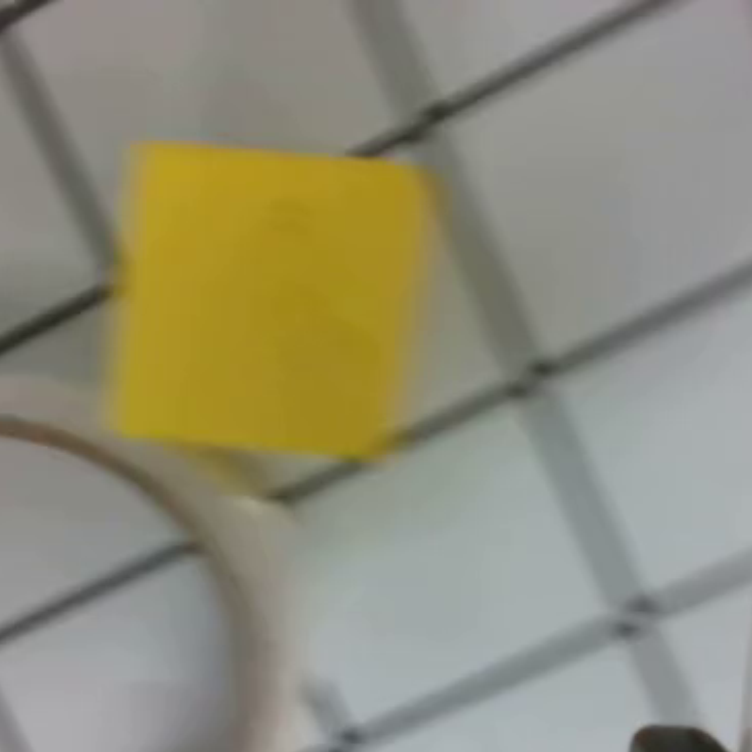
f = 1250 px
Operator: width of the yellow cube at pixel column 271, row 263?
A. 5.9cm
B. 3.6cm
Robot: B
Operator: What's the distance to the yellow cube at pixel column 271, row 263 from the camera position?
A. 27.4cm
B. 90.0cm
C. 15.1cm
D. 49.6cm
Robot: C
